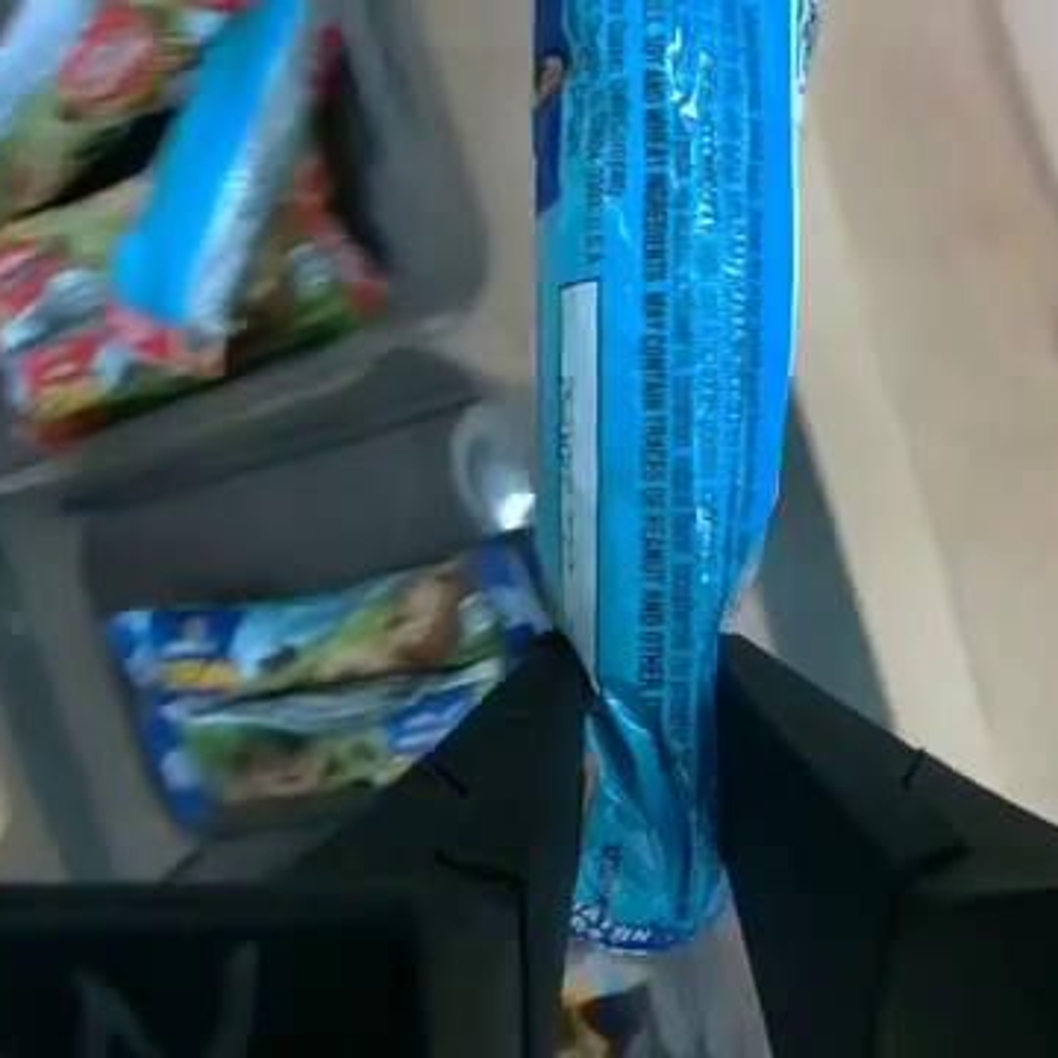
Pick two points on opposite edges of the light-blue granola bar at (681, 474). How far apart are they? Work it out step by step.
True size ~ 2.4 cm
Opposite edges: (543, 469), (778, 478)
Size in the image = sqrt((778 - 543)**2 + (478 - 469)**2) = 235 px
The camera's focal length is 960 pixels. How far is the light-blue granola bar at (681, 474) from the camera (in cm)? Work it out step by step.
Depth = focal length * true size / size in the image = 960 * 2.4 / 235 = 9.8 cm
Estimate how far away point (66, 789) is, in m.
0.338
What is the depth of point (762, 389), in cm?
9.7
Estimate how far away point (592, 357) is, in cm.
9.6
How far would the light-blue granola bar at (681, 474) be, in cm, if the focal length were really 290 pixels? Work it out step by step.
Depth = focal length * true size / size in the image = 290 * 2.4 / 235 = 3.0 cm
